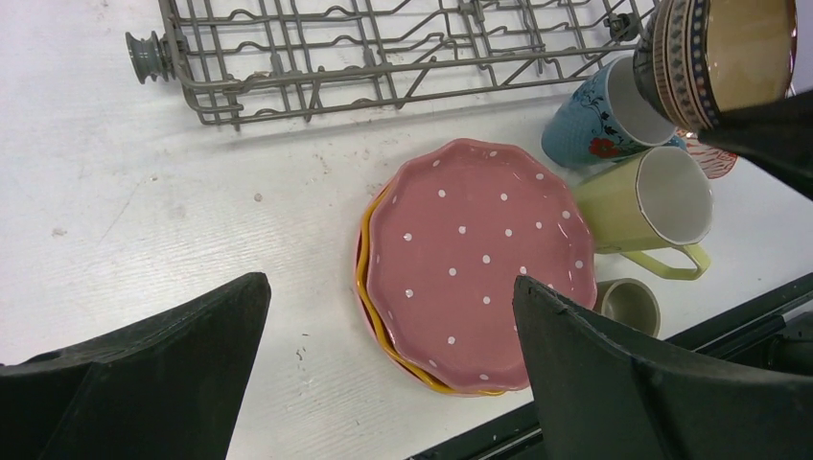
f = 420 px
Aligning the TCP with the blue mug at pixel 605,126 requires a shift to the right.
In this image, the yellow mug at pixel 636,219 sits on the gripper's right.
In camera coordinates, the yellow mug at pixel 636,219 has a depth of thirteen inches.
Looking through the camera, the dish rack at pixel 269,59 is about fourteen inches away.
